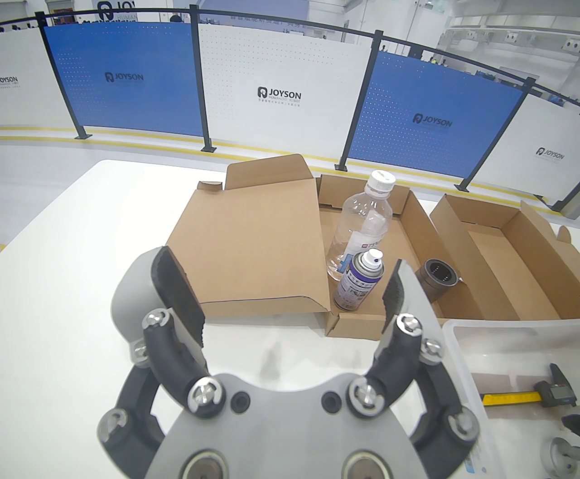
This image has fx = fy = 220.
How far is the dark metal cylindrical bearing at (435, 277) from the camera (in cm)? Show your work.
Actual size ~ 4.9 cm
Edges: (424, 263), (446, 291)
Size in pixels = sqrt((446 - 424)**2 + (291 - 263)**2) = 36 px
Depth = focal length * actual size / size in pixels = 220 * 4.9 / 36 = 29.9 cm
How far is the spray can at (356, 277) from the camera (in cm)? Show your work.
Actual size ~ 3.9 cm
Edges: (345, 271), (373, 286)
Size in pixels = sqrt((373 - 345)**2 + (286 - 271)**2) = 32 px
Depth = focal length * actual size / size in pixels = 220 * 3.9 / 32 = 26.8 cm
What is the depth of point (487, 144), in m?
2.057
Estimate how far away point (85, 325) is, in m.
0.274
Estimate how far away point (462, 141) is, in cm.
207.0
